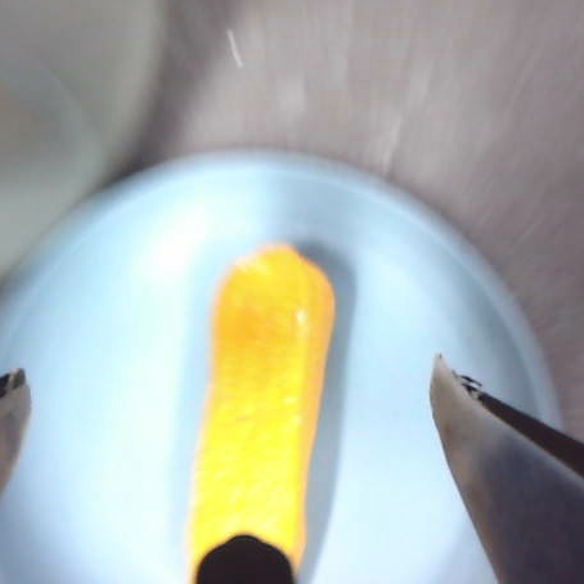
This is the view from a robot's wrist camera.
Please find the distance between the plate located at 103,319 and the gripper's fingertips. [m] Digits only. 0.114
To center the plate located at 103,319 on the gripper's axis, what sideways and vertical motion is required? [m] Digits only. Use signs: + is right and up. -0.053, -0.030
